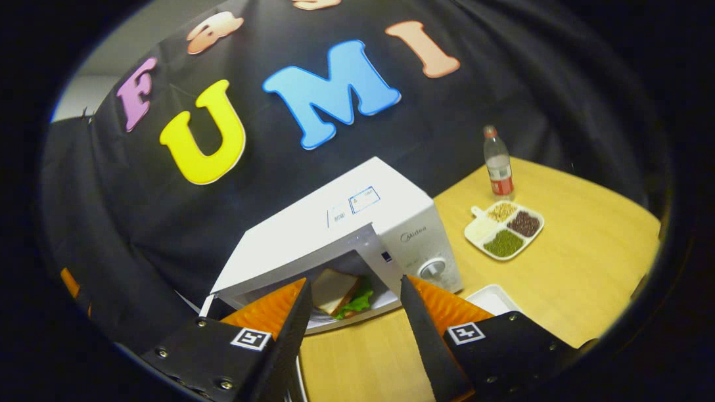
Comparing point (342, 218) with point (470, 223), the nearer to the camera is point (342, 218).
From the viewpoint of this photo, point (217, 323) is 6.5cm away.
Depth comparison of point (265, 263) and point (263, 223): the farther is point (263, 223).
